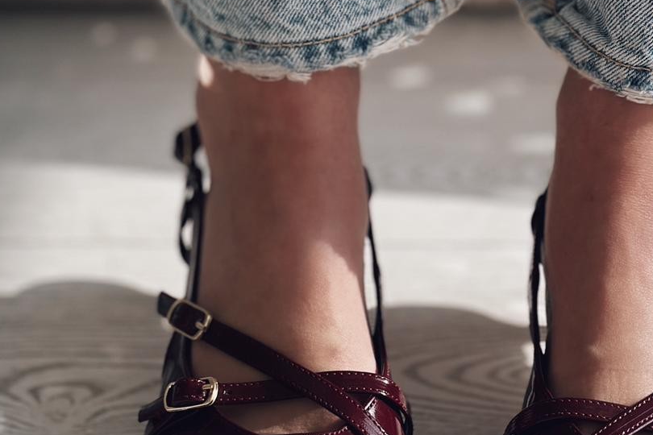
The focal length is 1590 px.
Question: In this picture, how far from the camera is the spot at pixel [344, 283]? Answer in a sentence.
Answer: Along the camera's viewing axis, the spot at pixel [344, 283] is 0.599 m out.

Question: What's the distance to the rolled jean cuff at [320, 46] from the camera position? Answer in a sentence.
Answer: The camera is separated from the rolled jean cuff at [320, 46] by 0.552 m.

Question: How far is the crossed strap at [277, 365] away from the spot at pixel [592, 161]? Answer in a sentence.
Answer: Measured in 3D, the distance from the crossed strap at [277, 365] to the spot at pixel [592, 161] is 0.136 m.

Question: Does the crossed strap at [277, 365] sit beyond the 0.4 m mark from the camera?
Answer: yes

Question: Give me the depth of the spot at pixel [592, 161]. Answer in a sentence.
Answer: The distance from the camera to the spot at pixel [592, 161] is 0.582 m.

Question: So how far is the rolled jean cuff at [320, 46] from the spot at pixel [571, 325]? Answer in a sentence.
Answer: A straight line from the rolled jean cuff at [320, 46] to the spot at pixel [571, 325] would be 0.139 m long.

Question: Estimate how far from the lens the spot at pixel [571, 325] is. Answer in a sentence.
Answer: The estimated depth of the spot at pixel [571, 325] from the camera is 0.583 m.

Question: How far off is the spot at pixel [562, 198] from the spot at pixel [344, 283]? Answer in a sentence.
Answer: The estimated distance from the spot at pixel [562, 198] to the spot at pixel [344, 283] is 0.088 m.

